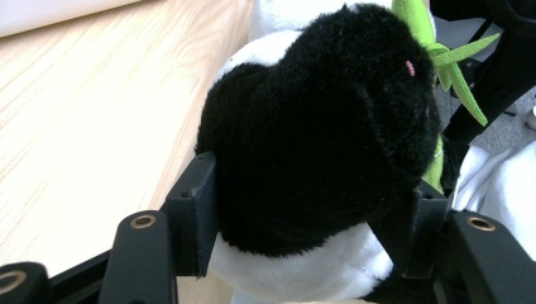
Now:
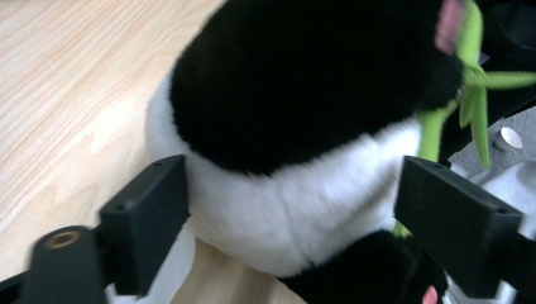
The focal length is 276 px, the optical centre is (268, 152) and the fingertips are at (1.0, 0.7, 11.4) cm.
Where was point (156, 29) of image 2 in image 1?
[171, 46]
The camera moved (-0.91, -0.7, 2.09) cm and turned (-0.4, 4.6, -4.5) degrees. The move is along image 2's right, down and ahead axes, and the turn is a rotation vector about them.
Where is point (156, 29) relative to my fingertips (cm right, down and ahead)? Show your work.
Match in image 1: (171, 46)
Lens distortion: small
Without the rotation = (171, 46) rotated by (0.4, -4.6, 4.5) degrees = (154, 32)
Shift in y = 32 - 29 = 3 px, too small to triangulate
Estimated depth ~ 23.9 cm
Right of the camera = (x - centre x) * depth / focal length = (156 - 268) * 23.9 / 276 = -9.7 cm
Down from the camera = (y - centre y) * depth / focal length = (29 - 152) * 23.9 / 276 = -10.7 cm
From the fingertips = (right, down, depth) - fingertips = (-9.7, -10.7, 23.9) - (1.0, 0.7, 11.4) = (-10.7, -11.4, 12.5) cm
Between the fingers? no
